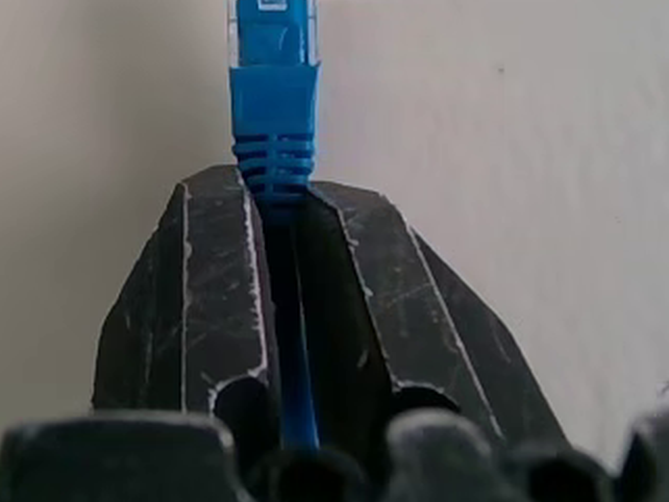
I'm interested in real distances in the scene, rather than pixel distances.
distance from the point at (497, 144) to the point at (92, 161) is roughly 2 in
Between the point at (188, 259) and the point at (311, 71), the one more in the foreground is the point at (188, 259).
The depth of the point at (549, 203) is 4 in.
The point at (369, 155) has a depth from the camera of 4 in.
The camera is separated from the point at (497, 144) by 4 in.
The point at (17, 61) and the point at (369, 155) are 2 in apart.
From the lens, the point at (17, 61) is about 4 in away.
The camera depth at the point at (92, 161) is 4 in.
